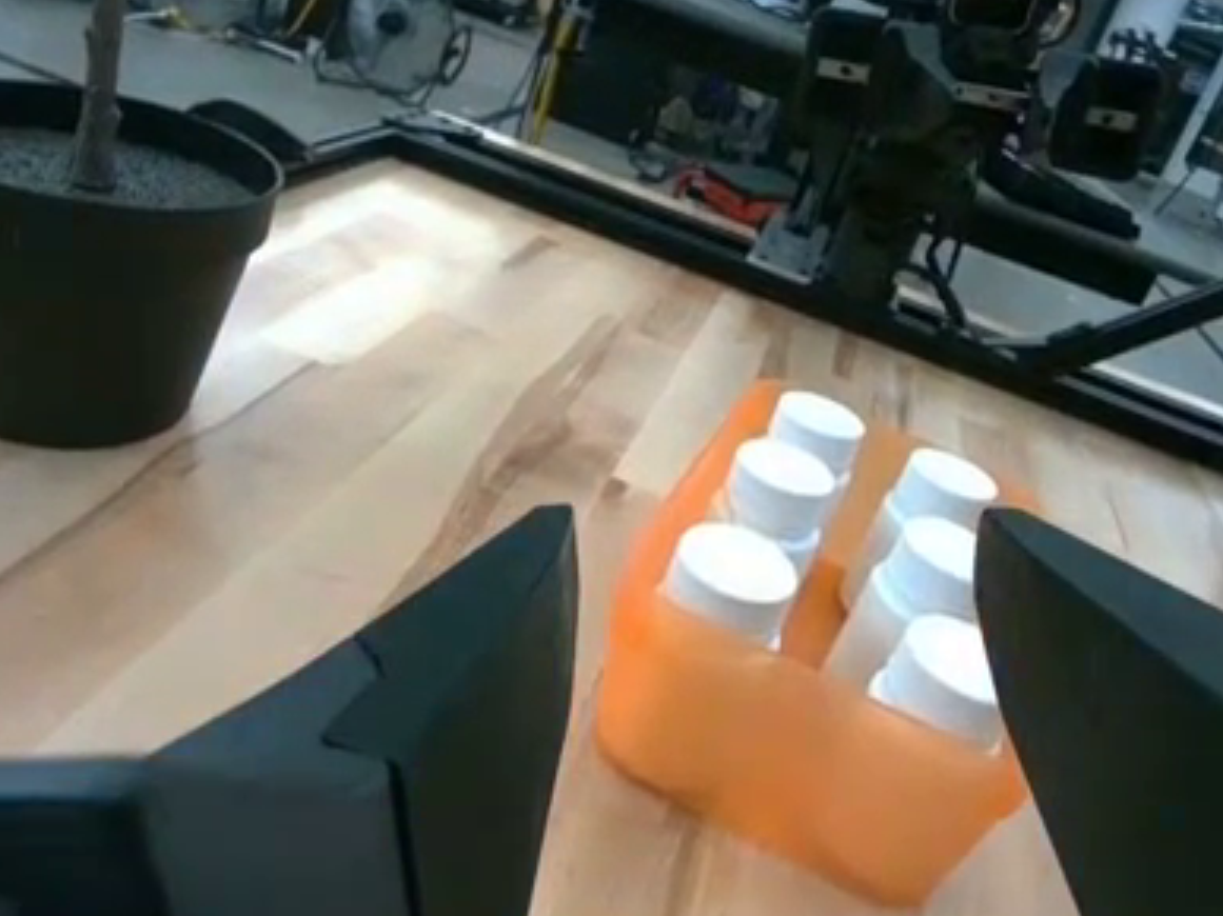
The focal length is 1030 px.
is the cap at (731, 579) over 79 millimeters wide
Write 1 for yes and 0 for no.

0

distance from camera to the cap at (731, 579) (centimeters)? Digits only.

28.4

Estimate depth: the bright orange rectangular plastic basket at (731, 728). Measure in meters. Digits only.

0.285

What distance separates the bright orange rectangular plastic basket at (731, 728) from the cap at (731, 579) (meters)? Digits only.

0.042

